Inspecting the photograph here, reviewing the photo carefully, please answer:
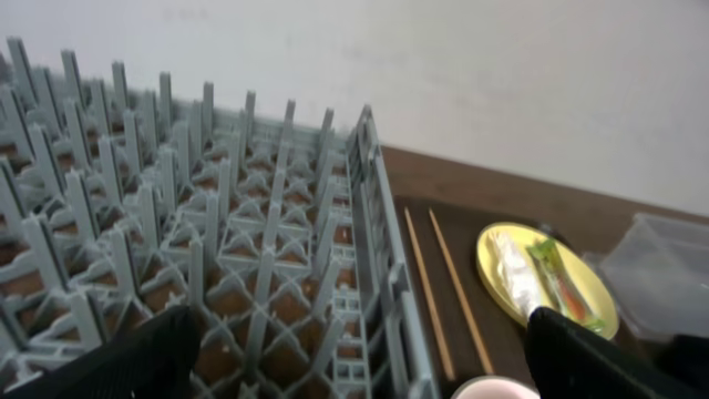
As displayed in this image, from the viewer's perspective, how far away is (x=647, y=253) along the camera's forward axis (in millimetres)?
464

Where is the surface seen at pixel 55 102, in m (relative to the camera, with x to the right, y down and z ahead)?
(-0.346, -0.112, 0.408)

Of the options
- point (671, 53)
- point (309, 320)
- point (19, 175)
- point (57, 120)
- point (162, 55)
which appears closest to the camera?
point (309, 320)

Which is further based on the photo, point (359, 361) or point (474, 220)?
point (474, 220)

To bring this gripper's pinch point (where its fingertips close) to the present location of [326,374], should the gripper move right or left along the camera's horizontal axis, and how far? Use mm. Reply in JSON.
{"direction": "left", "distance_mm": 25}

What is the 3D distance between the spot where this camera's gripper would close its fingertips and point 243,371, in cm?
22.7

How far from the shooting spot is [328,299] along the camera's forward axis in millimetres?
320

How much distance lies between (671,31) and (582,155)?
0.756 feet

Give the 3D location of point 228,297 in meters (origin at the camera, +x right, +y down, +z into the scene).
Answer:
(-0.119, 0.090, 0.331)

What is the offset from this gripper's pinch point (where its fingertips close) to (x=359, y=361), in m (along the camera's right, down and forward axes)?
(0.003, 0.105, 0.213)

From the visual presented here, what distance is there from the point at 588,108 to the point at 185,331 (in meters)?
0.733

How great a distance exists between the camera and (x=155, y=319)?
3.21 inches

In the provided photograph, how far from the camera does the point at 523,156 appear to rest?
687mm

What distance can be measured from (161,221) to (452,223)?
37.2 cm

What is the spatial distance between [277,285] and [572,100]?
58.5 cm

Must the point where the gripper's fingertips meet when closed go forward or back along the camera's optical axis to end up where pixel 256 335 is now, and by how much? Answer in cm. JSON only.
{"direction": "forward", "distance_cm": 15.1}

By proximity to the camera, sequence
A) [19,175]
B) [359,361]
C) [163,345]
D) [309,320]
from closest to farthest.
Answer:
[163,345] → [359,361] → [309,320] → [19,175]

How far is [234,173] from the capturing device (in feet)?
1.387

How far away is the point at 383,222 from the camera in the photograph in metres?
0.347

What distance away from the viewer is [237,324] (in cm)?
30.9

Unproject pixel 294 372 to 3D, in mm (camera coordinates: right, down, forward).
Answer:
(-52, 142, 294)

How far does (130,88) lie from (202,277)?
1.383ft

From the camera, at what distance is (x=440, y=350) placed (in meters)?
0.352

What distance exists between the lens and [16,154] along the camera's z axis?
14.90 inches

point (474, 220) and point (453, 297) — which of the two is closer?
point (453, 297)

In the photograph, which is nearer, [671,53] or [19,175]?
[19,175]

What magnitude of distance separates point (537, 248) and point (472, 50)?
318mm
